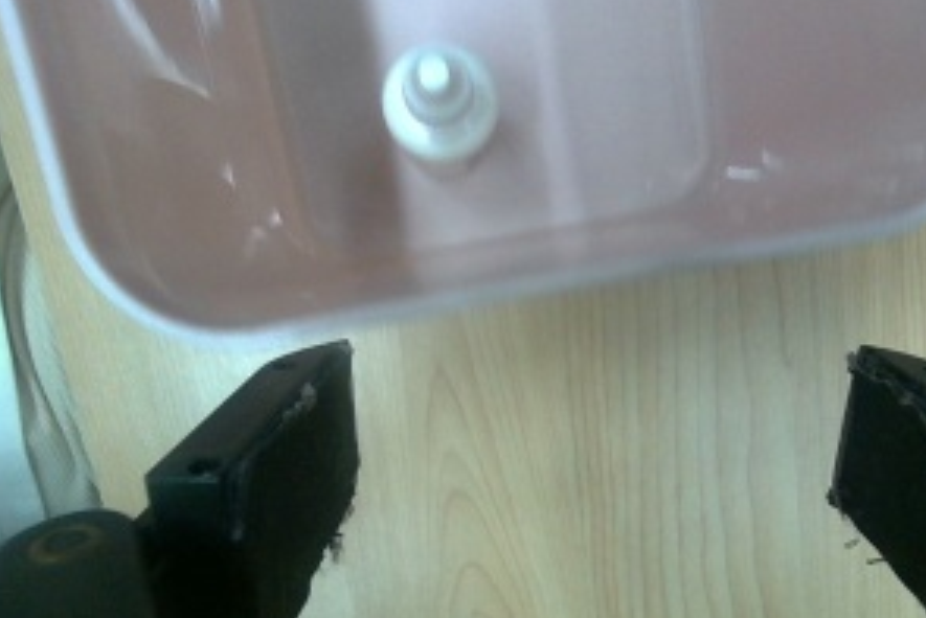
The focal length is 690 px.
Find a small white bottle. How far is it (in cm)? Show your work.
Pixel: (441, 98)
Opposite edges: (397, 61), (481, 145)
Span in the image = sqrt((481 - 397)^2 + (145 - 61)^2) = 119 px
True span: about 3.8 cm
Depth = focal length * true span / span in the image = 690 * 3.8 / 119 = 22.0 cm
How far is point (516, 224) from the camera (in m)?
0.236
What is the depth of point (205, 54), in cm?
21.6
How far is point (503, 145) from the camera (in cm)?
23.1
